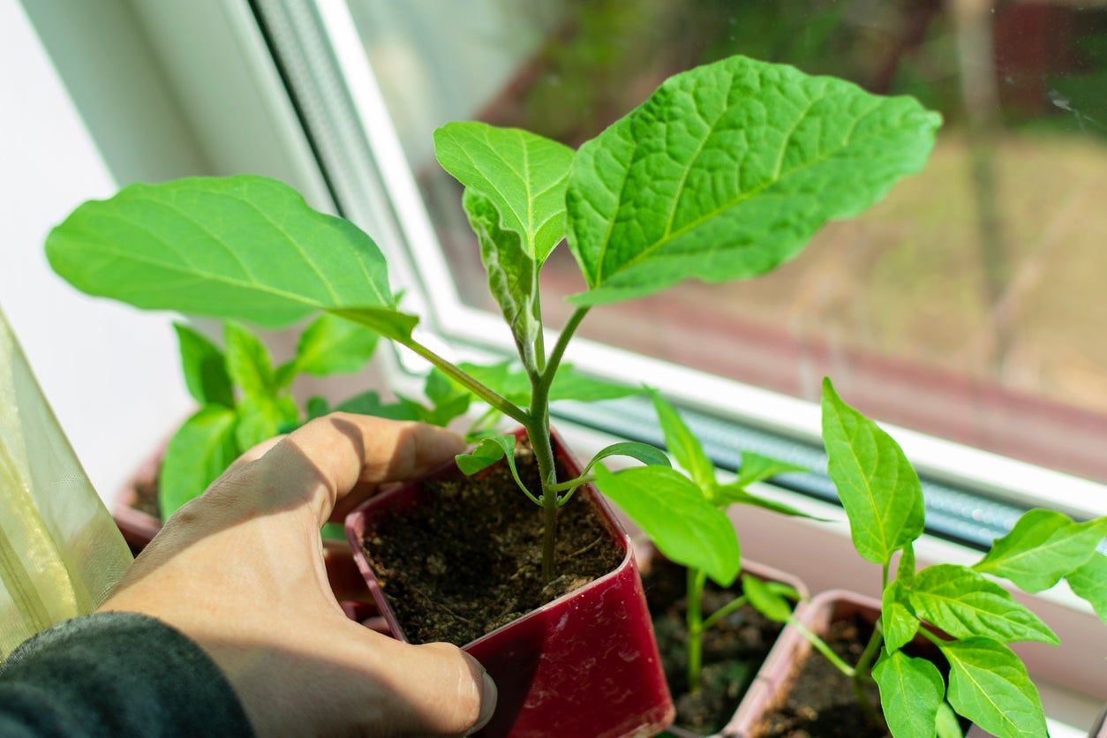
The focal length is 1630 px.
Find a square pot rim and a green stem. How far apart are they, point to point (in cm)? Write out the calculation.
Square pot rim: pixel (452, 465), depth ≈ 57.9 cm
Green stem: pixel (545, 471), depth ≈ 50.6 cm
Offset in the image plane ≈ 3.3 cm
Depth offset = 57.9 − 50.6 = 7.3 cm
Distance = √(offset in the image plane² + depth offset²) = √(3.3² + 7.3²) = 8.0 cm
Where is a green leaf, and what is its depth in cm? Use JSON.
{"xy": [732, 176], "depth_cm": 44.5}
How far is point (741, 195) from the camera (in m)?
0.44
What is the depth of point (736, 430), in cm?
76.8
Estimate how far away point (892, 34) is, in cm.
63.9
